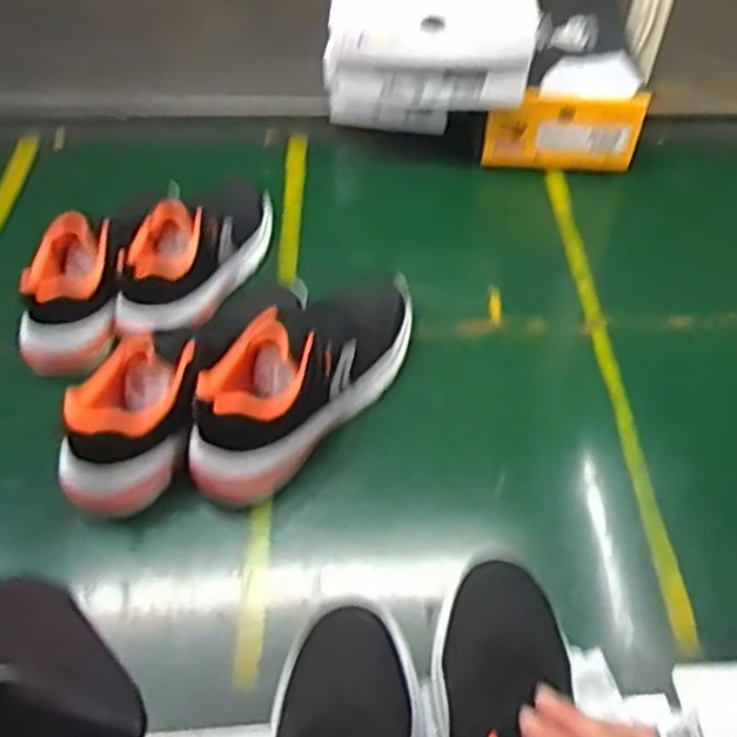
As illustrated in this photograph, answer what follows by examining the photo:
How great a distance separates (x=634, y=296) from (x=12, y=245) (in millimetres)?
735

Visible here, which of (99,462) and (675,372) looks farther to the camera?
(675,372)

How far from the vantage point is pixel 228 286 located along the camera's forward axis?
0.829 m

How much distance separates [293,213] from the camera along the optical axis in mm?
919

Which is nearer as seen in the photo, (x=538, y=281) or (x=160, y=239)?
(x=160, y=239)

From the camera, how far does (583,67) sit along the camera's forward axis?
871 millimetres

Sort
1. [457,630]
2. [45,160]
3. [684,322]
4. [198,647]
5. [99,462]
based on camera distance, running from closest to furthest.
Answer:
1. [457,630]
2. [99,462]
3. [198,647]
4. [684,322]
5. [45,160]

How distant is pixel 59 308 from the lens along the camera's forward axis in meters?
0.755

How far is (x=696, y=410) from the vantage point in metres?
0.804

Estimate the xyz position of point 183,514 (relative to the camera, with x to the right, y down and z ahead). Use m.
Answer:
(-0.164, 0.128, 0.719)

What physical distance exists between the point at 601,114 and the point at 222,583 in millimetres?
680

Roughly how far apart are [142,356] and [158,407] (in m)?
0.049

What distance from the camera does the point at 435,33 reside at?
0.776m

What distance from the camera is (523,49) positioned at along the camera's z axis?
0.778 metres

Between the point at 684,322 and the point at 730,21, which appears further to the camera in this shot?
the point at 730,21

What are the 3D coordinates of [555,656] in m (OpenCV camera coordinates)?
(0.133, 0.199, 0.538)

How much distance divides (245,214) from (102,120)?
0.375 metres

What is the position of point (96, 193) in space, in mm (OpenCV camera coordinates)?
(-340, -225, 955)

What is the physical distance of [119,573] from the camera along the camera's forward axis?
0.711 m

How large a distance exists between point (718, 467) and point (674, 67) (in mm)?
668

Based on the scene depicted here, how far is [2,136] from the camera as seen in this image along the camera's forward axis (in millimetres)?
1021

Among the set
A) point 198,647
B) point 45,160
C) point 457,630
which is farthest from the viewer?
point 45,160

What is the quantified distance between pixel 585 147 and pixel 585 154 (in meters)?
0.010
